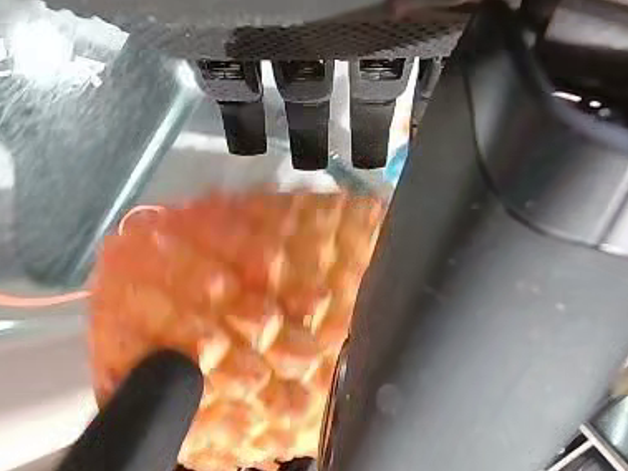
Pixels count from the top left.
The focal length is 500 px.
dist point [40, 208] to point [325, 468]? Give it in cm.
The distance is about 37.5 cm.

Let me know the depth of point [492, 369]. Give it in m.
Roughly 0.066 m.

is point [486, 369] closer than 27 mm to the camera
No

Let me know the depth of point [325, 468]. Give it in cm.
Looks like 10.7 cm.

